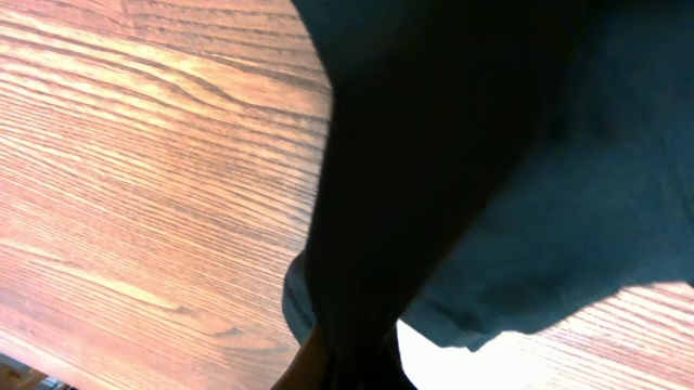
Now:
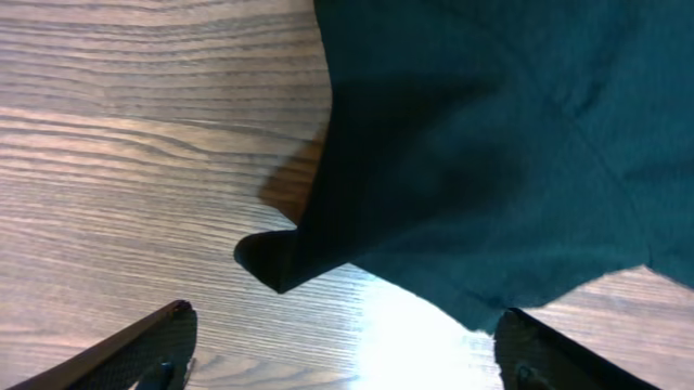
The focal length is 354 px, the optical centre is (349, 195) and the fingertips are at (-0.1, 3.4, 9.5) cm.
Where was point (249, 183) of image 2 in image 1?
[290, 151]
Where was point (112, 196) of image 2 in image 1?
[131, 139]
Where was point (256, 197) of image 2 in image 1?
[296, 170]
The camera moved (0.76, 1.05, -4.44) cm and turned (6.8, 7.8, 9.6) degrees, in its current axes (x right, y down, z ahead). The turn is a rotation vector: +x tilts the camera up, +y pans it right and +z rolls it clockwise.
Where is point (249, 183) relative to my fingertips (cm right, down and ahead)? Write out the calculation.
In image 1: (290, 151)
Lens distortion: small
Without the rotation = (290, 151) rotated by (-6.8, -7.8, -9.6) degrees = (236, 207)
Disparity in y = 207 - 183 = 24 px
Pixels from centre = 207 - 195 = 12 px
Depth = (focal length · move down - pixels from centre · move ahead) / disparity = (354 · 1.05 - 12 · (-4.44)) / 24 = (371.7 - (-53.28)) / 24 = 424.98 / 24 = 17.7 cm
Right of the camera = (x - centre x) · depth / focal length = (249 - 349) · 17.7 / 354 = -5.0 cm
Down from the camera = (y - centre y) · depth / focal length = (183 - 195) · 17.7 / 354 = -0.6 cm
Offset = (right, down, depth) - fingertips = (-5.0, -0.6, 17.7) - (-0.1, 3.4, 9.5) = (-4.9, -4.0, 8.2) cm
Would closing now pinch that exact spot? no
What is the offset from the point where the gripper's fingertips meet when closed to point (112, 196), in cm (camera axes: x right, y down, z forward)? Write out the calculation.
In image 1: (131, 139)
Lens distortion: small
Without the rotation = (131, 139) rotated by (-6.8, -7.8, -9.6) degrees = (56, 223)
Disparity in x = 56 - 112 = -56 px
Pixels from centre = 56 - 349 = -293 px
Depth = (focal length · move right - pixels from centre · move ahead) / disparity = (354 · 0.76 - (-293) · (-4.44)) / (-56) = (269.04 - 1300.92) / (-56) = -1031.88 / (-56) = 18.4 cm
Right of the camera ≈ -12.5 cm
Down from the camera ≈ 0.0 cm
Offset = (right, down, depth) - fingertips = (-12.5, 0.0, 18.4) - (-0.1, 3.4, 9.5) = (-12.4, -3.4, 8.9) cm
Would closing now pinch that exact spot? no
